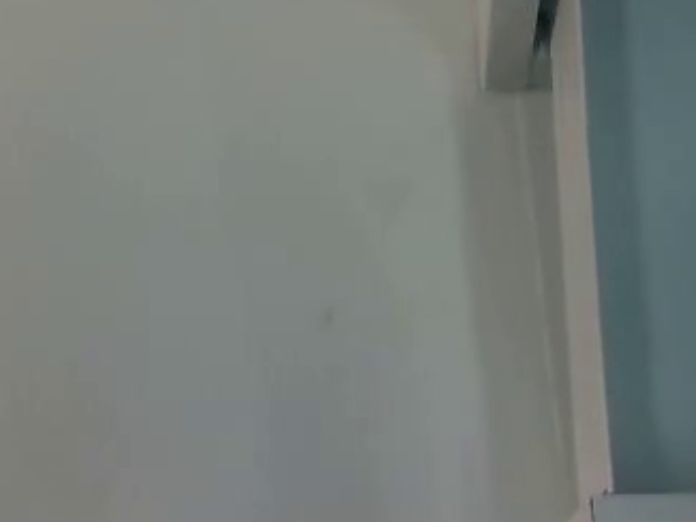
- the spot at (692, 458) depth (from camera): 39.6 cm
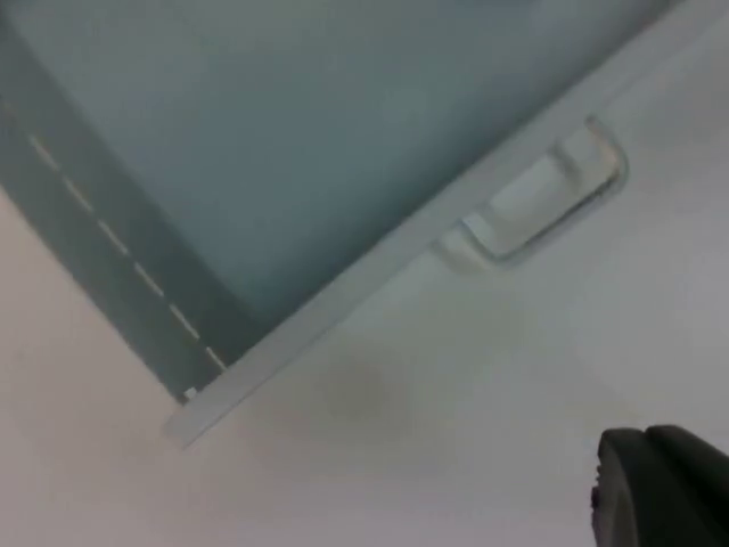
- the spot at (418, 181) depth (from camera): 31.0 cm
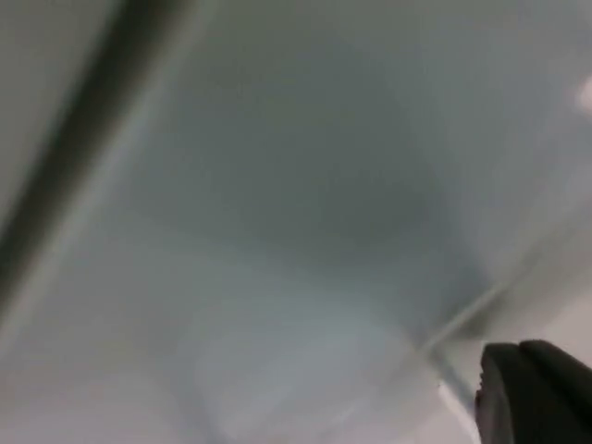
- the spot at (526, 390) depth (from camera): 9.7 cm
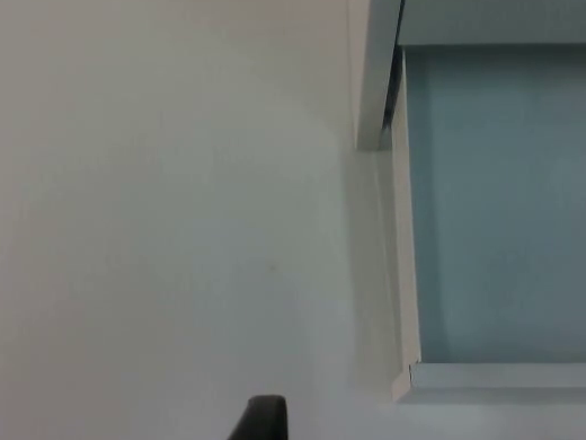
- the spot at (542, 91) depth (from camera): 45.4 cm
